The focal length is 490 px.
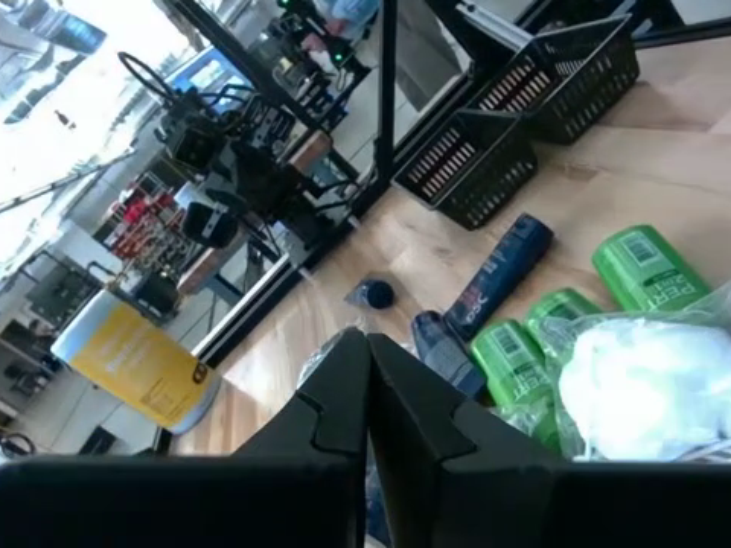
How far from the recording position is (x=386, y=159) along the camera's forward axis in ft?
2.46

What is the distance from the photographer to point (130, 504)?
0.03 m

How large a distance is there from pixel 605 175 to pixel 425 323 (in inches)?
7.09

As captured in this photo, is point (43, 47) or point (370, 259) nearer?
point (370, 259)

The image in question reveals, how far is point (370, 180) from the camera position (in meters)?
0.77

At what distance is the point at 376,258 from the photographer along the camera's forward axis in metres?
0.61

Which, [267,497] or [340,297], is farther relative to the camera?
[340,297]

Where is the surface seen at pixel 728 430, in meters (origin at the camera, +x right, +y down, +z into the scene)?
(0.123, 0.053, 0.177)

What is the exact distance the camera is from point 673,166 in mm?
349

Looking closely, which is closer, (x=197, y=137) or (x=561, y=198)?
(x=561, y=198)

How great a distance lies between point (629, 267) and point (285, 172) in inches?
20.70

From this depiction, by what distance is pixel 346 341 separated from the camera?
0.10 meters

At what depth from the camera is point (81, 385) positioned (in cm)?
477.3

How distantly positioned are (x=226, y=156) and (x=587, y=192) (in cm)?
37.9

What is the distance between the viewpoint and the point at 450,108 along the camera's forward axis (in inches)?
29.61

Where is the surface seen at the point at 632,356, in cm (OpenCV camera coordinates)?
(10.5, 3.3, 20.3)

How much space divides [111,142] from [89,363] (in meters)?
4.54
